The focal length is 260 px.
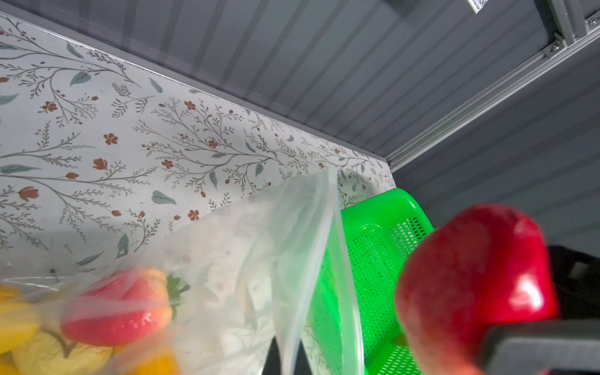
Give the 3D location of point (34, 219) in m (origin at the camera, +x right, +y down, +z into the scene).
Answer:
(-0.272, 0.031, 0.250)

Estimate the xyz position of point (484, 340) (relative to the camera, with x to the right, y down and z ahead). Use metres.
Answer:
(0.059, 0.046, 0.086)

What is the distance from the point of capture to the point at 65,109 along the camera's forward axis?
319 mm

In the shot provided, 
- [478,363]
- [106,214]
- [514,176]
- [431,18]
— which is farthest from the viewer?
[514,176]

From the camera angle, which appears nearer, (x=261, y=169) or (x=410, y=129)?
(x=261, y=169)

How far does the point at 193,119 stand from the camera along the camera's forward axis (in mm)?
439

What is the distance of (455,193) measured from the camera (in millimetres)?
740

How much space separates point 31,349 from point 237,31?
0.466 metres

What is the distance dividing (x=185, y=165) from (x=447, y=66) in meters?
0.588

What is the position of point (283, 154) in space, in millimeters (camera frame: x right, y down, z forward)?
(-36, -62, 543)

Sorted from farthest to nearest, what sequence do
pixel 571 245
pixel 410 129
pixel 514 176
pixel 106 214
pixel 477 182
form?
1. pixel 410 129
2. pixel 477 182
3. pixel 514 176
4. pixel 571 245
5. pixel 106 214

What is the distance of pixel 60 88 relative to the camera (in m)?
0.327

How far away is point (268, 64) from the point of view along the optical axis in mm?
519

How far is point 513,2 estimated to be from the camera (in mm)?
520

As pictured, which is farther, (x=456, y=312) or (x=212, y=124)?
(x=212, y=124)

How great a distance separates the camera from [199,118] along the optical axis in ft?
1.472

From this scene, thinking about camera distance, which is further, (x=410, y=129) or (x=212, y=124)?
(x=410, y=129)

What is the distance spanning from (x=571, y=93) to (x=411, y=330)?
0.759 meters

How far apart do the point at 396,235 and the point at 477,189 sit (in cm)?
26.5

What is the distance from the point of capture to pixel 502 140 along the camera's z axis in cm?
68.0

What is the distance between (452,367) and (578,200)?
68.5 centimetres

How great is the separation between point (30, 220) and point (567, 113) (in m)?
0.926

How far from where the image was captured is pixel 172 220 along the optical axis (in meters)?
0.339
